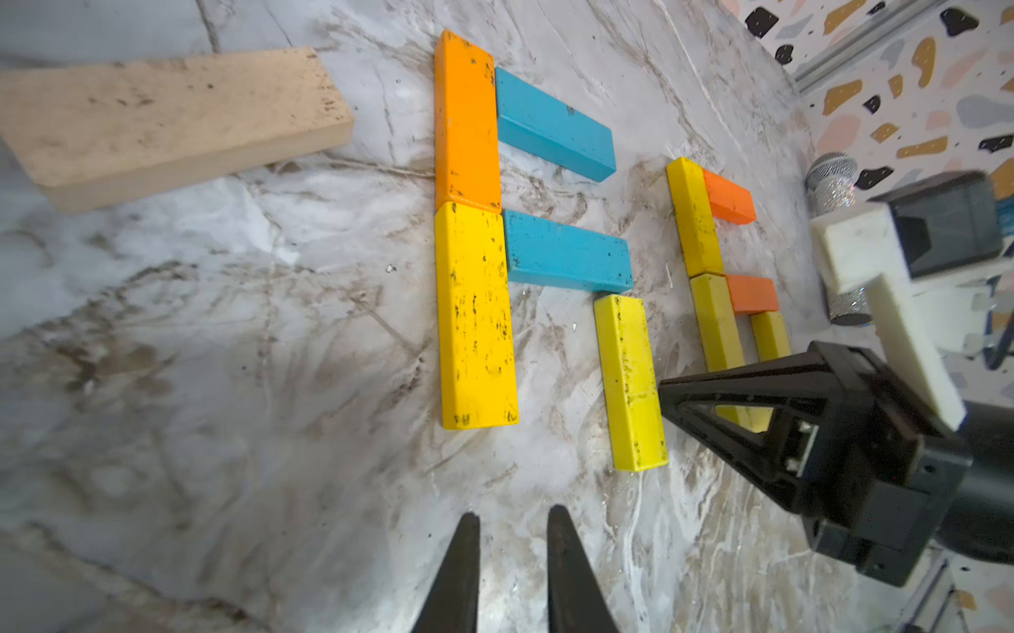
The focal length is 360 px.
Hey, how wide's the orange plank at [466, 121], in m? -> Looks like 0.03 metres.
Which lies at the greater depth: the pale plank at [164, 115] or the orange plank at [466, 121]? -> The orange plank is the farther one.
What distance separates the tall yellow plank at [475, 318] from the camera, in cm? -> 15 centimetres or so.
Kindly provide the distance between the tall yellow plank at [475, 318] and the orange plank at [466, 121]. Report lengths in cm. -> Estimated: 9 centimetres.
